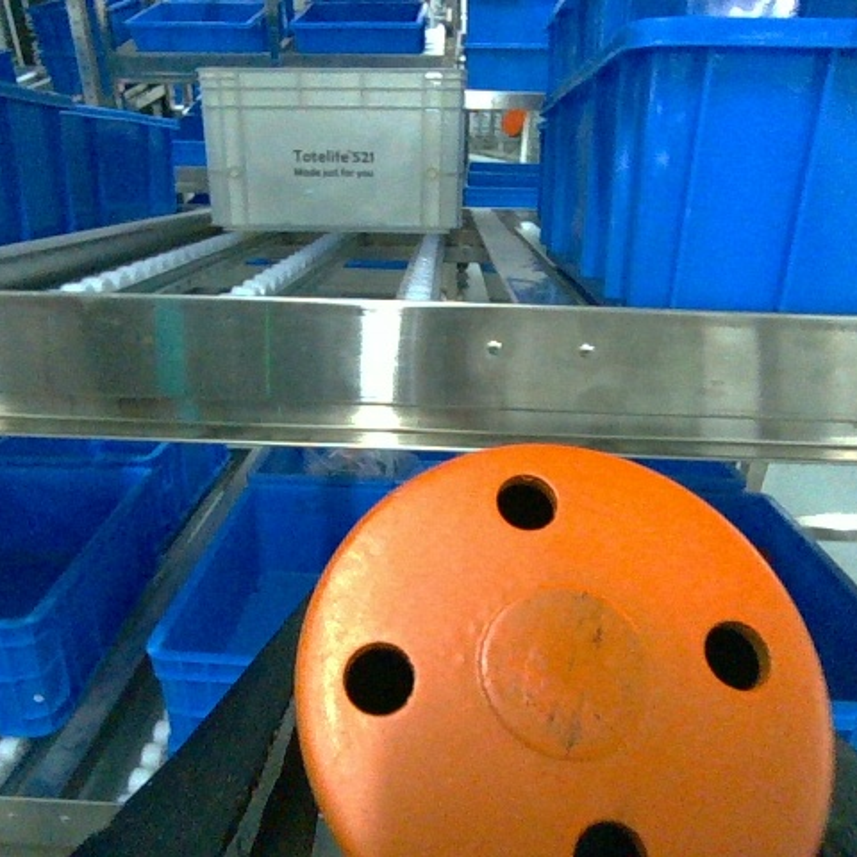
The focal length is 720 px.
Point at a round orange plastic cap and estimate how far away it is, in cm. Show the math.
Pixel: (559, 665)
Edge pixels: (299, 651), (813, 651)
Size in pixels = 813 - 299 = 514 px
True size ≈ 4.8 cm
Distance = focal length · true size / size in pixels = 720 · 4.8 / 514 = 6.7 cm
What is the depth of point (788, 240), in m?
0.422
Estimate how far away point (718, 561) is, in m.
0.069
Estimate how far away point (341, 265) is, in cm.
92.9
